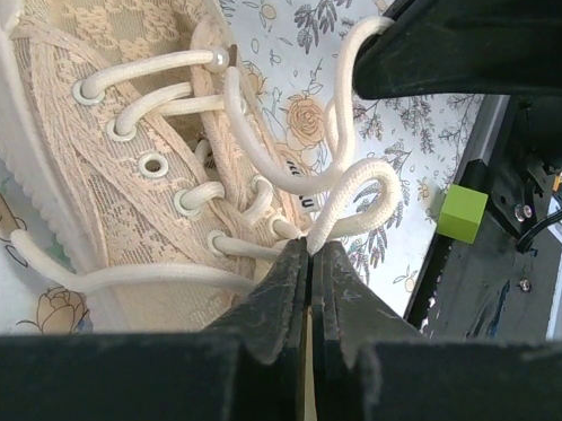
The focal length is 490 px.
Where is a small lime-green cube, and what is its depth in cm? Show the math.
Pixel: (466, 201)
Opposite edges: (453, 238), (469, 189)
Apparent span = √((469 − 453)² + (238 − 189)²) = 52 px
Real span ≈ 3.4 cm
Distance = focal length × real span ÷ apparent span = 490 × 3.4 ÷ 52 = 32.0 cm
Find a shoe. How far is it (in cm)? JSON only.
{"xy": [97, 116], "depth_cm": 14.9}
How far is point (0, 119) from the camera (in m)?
0.15
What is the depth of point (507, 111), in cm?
39.5
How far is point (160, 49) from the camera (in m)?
0.19
